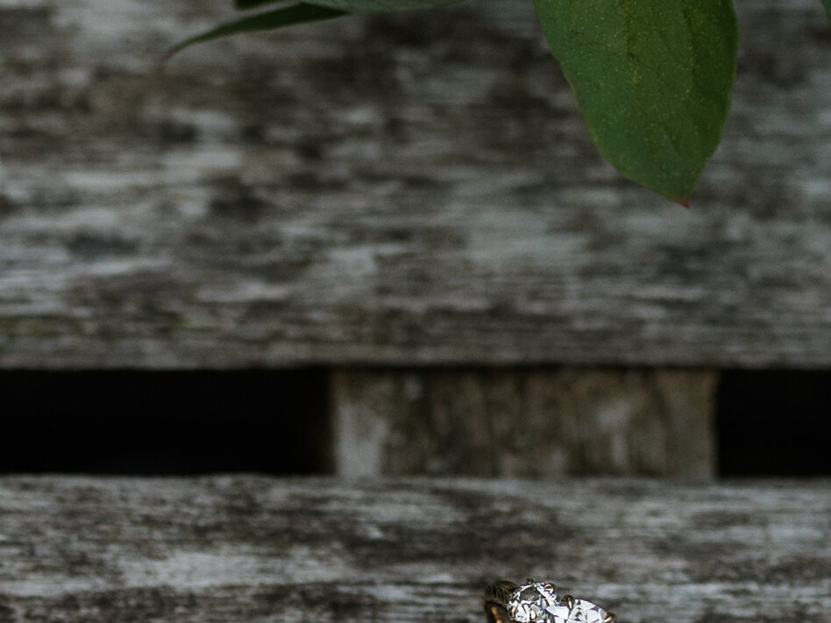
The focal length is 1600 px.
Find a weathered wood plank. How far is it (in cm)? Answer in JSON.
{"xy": [526, 421], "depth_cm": 20.1}
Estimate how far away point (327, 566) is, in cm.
18.6
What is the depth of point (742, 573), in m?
0.188
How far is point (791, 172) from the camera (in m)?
0.205
